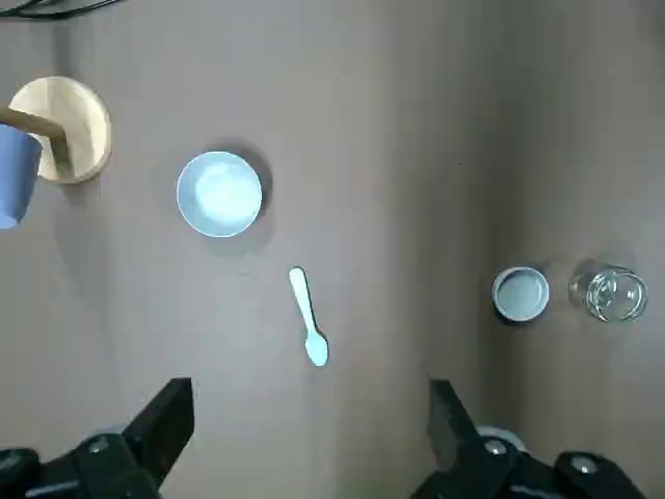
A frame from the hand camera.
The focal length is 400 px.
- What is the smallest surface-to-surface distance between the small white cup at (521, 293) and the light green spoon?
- 26.6 cm
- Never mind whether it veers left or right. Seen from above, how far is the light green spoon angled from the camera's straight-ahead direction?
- 11°
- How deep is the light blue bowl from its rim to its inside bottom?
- 2.9 cm
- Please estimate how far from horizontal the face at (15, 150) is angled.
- 65°
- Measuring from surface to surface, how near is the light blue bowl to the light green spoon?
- 9.2 cm
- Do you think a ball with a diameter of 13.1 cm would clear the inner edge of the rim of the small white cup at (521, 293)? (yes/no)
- No
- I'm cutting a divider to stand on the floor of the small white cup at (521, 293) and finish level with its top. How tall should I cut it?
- 1.1 cm
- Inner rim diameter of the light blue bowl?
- 11.2 cm
